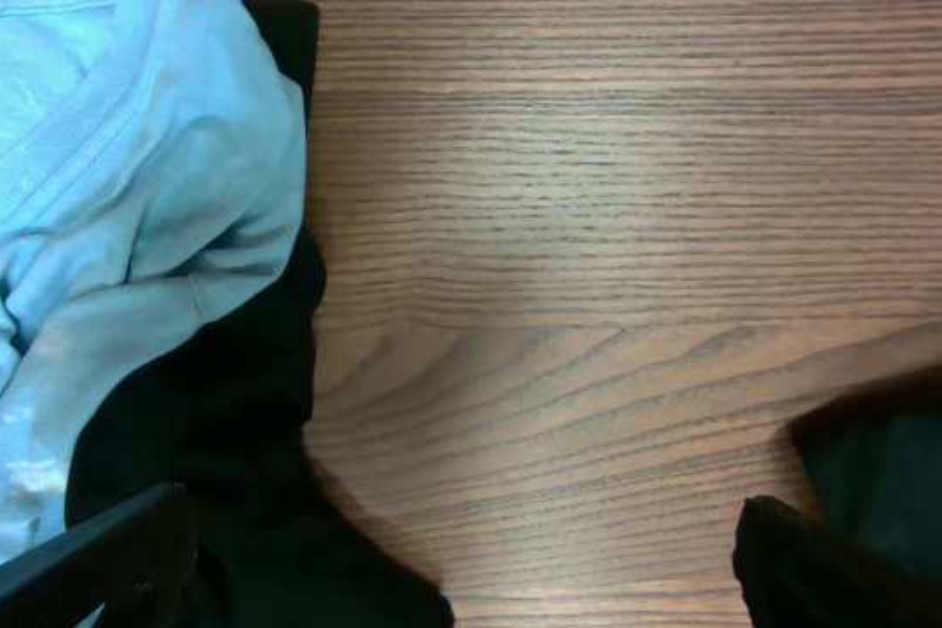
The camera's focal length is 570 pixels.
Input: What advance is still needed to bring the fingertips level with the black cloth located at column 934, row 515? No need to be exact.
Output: about 10 cm
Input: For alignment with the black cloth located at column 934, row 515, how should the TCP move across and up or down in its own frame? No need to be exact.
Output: 20 cm right, 11 cm down
